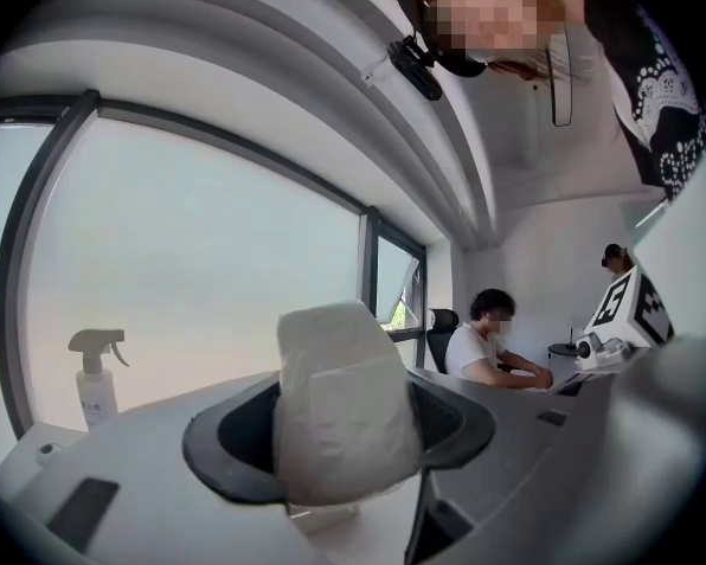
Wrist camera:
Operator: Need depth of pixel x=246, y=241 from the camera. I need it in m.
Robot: ~0.67m.
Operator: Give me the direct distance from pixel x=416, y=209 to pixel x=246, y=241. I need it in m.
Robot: ~1.07m.
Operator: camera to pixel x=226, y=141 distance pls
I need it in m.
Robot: ~0.54m.
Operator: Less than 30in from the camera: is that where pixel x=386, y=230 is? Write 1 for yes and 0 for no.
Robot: 0
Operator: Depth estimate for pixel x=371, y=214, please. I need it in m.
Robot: ~1.19m.
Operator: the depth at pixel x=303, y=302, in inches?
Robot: ~34in.
